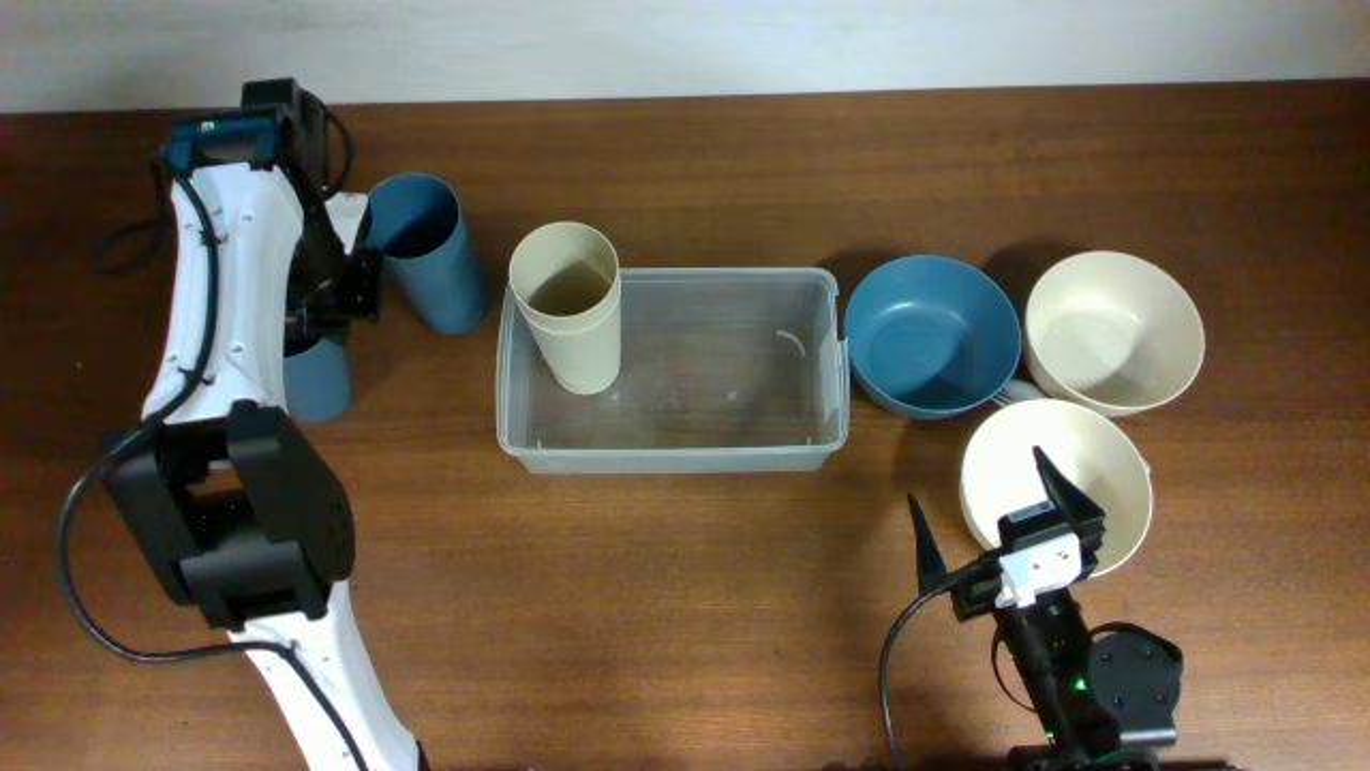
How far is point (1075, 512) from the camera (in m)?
0.71
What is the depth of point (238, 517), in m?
0.53
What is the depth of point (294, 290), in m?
0.73
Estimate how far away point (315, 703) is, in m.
0.60
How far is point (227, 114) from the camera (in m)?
0.61
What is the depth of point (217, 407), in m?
0.50
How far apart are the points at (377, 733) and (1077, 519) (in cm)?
50.7
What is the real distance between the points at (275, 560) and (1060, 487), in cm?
54.0
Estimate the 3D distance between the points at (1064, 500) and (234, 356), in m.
0.56
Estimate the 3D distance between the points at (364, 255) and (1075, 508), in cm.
58.1
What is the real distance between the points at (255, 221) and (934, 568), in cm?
50.9
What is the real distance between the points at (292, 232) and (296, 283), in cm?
11.8
